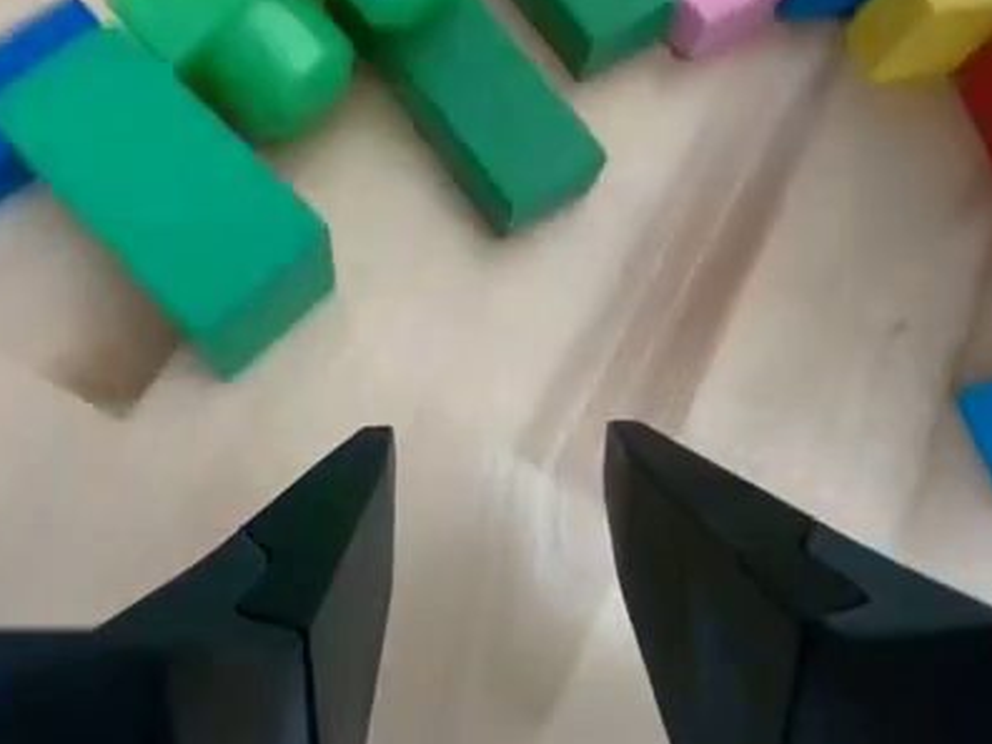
If this photo were printed across a two-page spread, which page would the green block located at (154,174) be on, left or right?

Left.

Suppose the green brick located at (509,139) and the green block located at (154,174) swapped spots. In the image, which side of the green brick located at (509,139) would the green block located at (154,174) then be on: left or right?

Right.

